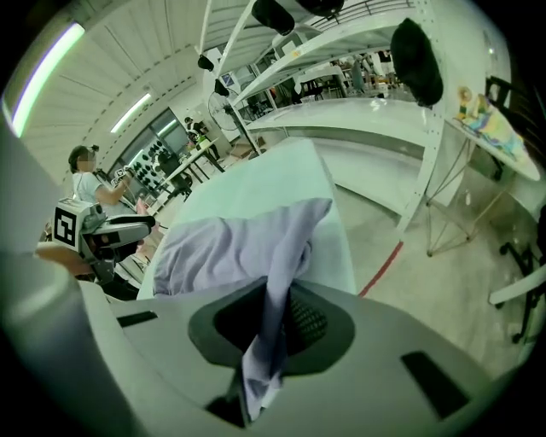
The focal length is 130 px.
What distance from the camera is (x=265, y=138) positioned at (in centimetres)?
283.7

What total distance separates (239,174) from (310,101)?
711 millimetres

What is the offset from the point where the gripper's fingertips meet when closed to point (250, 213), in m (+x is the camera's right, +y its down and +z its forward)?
(-0.046, -0.057, 0.179)

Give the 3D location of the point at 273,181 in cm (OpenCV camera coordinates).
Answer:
(-0.1, -8.9, 32.9)

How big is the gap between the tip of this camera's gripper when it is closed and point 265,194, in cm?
22.8

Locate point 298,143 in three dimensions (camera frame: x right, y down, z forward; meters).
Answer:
(0.086, -0.253, 0.418)

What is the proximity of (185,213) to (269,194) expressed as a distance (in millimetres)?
398

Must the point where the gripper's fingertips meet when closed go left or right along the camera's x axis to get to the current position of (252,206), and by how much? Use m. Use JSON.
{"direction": "left", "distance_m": 0.045}

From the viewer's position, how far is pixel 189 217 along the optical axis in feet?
1.42

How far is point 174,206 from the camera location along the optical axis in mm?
3048

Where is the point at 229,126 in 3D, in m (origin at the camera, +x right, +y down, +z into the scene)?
(-1.450, -2.932, 3.648)

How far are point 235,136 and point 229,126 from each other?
0.41 m

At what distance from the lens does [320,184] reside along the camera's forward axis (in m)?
0.24

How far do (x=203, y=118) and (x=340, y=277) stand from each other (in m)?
4.88

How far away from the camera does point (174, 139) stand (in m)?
3.39

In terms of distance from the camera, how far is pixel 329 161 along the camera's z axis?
1.08 m

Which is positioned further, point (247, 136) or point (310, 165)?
point (247, 136)

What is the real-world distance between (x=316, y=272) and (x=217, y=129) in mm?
4776

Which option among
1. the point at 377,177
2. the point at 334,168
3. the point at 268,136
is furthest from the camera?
the point at 268,136

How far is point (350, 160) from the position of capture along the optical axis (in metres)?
0.98

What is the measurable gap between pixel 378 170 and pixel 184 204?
1.27 metres

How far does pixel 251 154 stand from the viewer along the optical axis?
2681 mm

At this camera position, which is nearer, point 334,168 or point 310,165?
point 310,165

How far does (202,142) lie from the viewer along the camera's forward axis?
4.188ft

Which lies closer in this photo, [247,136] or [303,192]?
[303,192]

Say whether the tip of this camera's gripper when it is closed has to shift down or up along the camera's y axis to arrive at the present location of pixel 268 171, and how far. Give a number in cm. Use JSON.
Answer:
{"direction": "up", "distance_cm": 18.4}

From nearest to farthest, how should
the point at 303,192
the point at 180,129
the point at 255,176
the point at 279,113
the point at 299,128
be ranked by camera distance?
the point at 303,192, the point at 255,176, the point at 279,113, the point at 299,128, the point at 180,129
